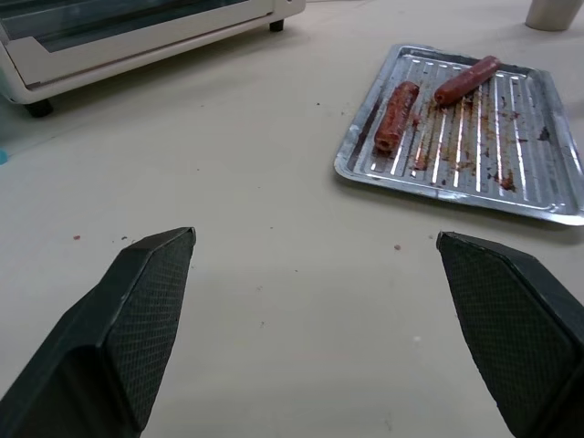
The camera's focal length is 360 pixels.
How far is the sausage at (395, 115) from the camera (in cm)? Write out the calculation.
Physical size ≈ 1.6 cm
Opposite edges: (386, 112), (406, 120)
Apparent size = √((406 − 386)² + (120 − 112)²) = 22 px
Distance = focal length × physical size / apparent size = 360 × 1.6 / 22 = 26.2 cm
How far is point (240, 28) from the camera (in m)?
0.355
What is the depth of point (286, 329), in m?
0.140
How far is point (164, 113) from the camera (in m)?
0.280
